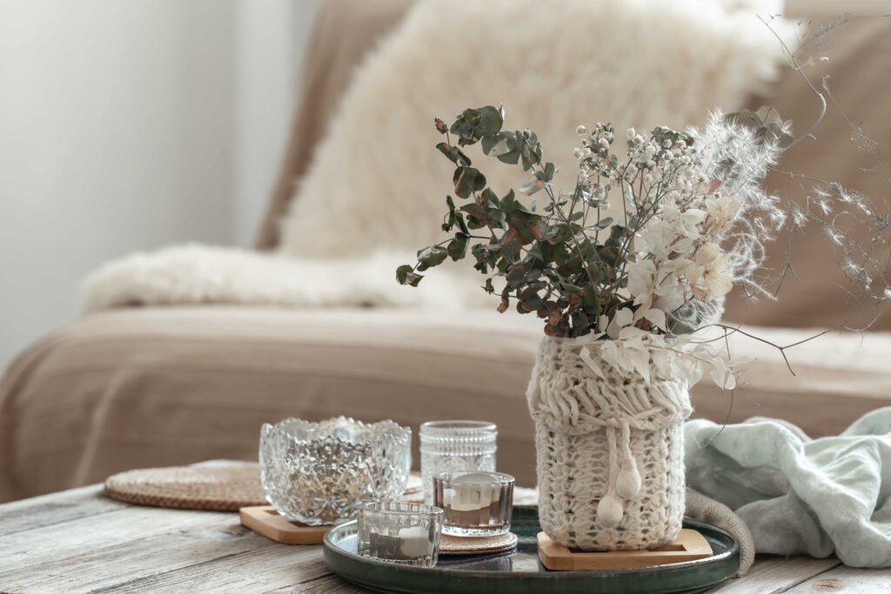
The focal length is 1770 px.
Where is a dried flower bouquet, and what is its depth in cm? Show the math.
Location: (632, 253)
Endpoints: (402, 266), (771, 236)
Size in pixels = √((771 − 402)² + (266 − 236)²) = 370 px
Physical size ≈ 28.2 cm
Distance from the camera = focal length × physical size ÷ size in pixels = 1770 × 28.2 ÷ 370 = 134.9 cm
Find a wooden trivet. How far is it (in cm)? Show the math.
Location: (296, 528)
Endpoints: (246, 526), (422, 494)
Size in pixels = √((422 − 246)² + (526 − 494)²) = 179 px
Physical size ≈ 15.5 cm
Distance from the camera = focal length × physical size ÷ size in pixels = 1770 × 15.5 ÷ 179 = 153.3 cm
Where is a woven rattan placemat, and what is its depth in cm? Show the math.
Location: (201, 486)
Endpoints: (105, 486), (418, 486)
Size in pixels = 418 − 105 = 313 px
Physical size ≈ 30.4 cm
Distance from the camera = focal length × physical size ÷ size in pixels = 1770 × 30.4 ÷ 313 = 171.9 cm
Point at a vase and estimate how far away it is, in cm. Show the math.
Location: (606, 450)
Endpoints: (572, 338), (635, 549)
Size in pixels = √((635 − 572)² + (549 − 338)²) = 220 px
Physical size ≈ 16.8 cm
Distance from the camera = focal length × physical size ÷ size in pixels = 1770 × 16.8 ÷ 220 = 135.2 cm
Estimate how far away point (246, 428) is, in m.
2.295
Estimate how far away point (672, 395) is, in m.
1.348
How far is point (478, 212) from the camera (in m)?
1.340
